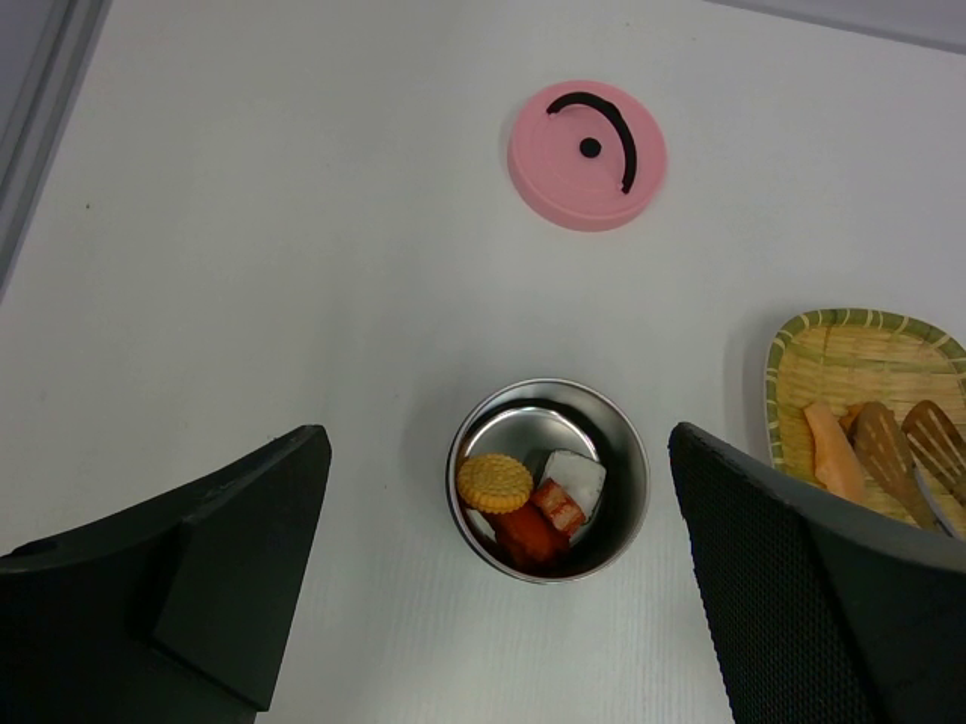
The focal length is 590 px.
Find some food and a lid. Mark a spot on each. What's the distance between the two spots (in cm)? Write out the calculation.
Food: pixel (839, 474), depth: about 40.3 cm
Lid: pixel (589, 154), depth: about 44.8 cm
Gap across the image: about 28.8 cm
Depth gap = 44.8 - 40.3 = 4.5 cm
Straight-line distance = sqrt(gap across the image^2 + depth gap^2) = sqrt(28.8^2 + 4.5^2) = 29.1 cm
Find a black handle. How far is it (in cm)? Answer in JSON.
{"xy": [571, 98], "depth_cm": 45.0}
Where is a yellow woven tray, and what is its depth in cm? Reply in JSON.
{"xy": [842, 358], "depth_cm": 43.4}
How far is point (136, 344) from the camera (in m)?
0.39
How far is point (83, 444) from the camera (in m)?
0.37
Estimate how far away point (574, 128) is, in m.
0.45
